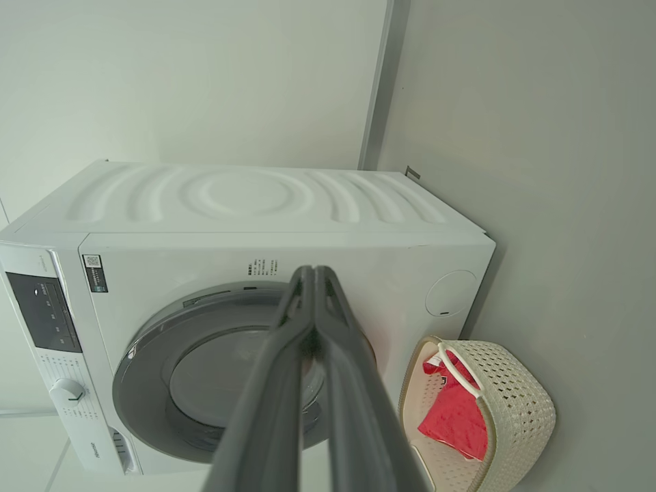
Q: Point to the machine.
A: (247, 206)
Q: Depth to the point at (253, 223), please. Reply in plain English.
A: The camera is 466 millimetres from the point at (253, 223).
